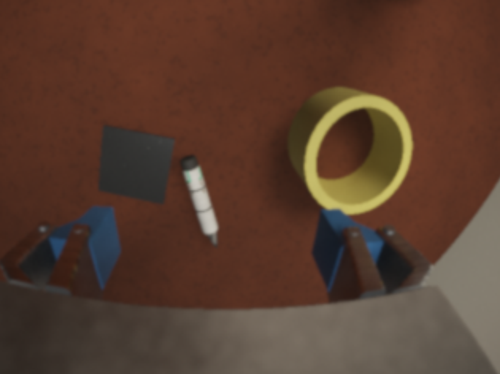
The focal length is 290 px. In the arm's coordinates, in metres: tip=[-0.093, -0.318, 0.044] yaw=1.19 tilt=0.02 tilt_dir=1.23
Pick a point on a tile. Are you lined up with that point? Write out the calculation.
Tile: pixel (135, 164)
Going straight down, the gripper lands at: (213, 141)
Gap right in the picture ≈ -0.066 m
Gap up in the picture ≈ -0.019 m
Picture right, in the arm's axes = (cos(yaw), sin(yaw)) = (cos(1.19), sin(1.19)) = (0.372, 0.928)
Picture up, in the arm's axes = (-sin(yaw), cos(yaw)) = (-0.928, 0.372)
Move = gap right × picture right + gap up × picture up = -0.066 × (0.372, 0.928) + (-0.019) × (-0.928, 0.372) = (-0.007, -0.068) m
Target = tip + move = (-0.093, -0.318) + (-0.007, -0.068) = (-0.100, -0.386) m
Length of the move = √((-0.007)² + (-0.068)²) = 0.068 m
Lined up (within 0.02 m)? 0.068 ≥ 0.02, so no
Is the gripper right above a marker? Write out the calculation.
Marker: pixel (200, 197)
Going straight down, the gripper lands at: (213, 141)
Gap right in the picture ≈ -0.010 m
Gap up in the picture ≈ -0.044 m
Picture right, in the arm's axes = (cos(yaw), sin(yaw)) = (cos(1.19), sin(1.19)) = (0.372, 0.928)
Picture up, in the arm's axes = (-sin(yaw), cos(yaw)) = (-0.928, 0.372)
Move = gap right × picture right + gap up × picture up = -0.010 × (0.372, 0.928) + (-0.044) × (-0.928, 0.372) = (0.037, -0.026) m
Target = tip + move = (-0.093, -0.318) + (0.037, -0.026) = (-0.056, -0.344) m
Length of the move = √(0.037² + (-0.026)²) = 0.045 m
Lined up (within 0.02 m)? 0.045 ≥ 0.02, so no
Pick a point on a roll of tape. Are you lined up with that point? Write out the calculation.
Roll of tape: pixel (375, 167)
Going straight down, the gripper lands at: (213, 141)
Gap right in the picture ≈ 0.142 m
Gap up in the picture ≈ -0.015 m
Picture right, in the arm's axes = (cos(yaw), sin(yaw)) = (cos(1.19), sin(1.19)) = (0.372, 0.928)
Picture up, in the arm's axes = (-sin(yaw), cos(yaw)) = (-0.928, 0.372)
Move = gap right × picture right + gap up × picture up = 0.142 × (0.372, 0.928) + (-0.015) × (-0.928, 0.372) = (0.067, 0.126) m
Target = tip + move = (-0.093, -0.318) + (0.067, 0.126) = (-0.026, -0.192) m
Length of the move = √(0.067² + 0.126²) = 0.143 m
Lined up (within 0.02 m)? 0.143 ≥ 0.02, so no
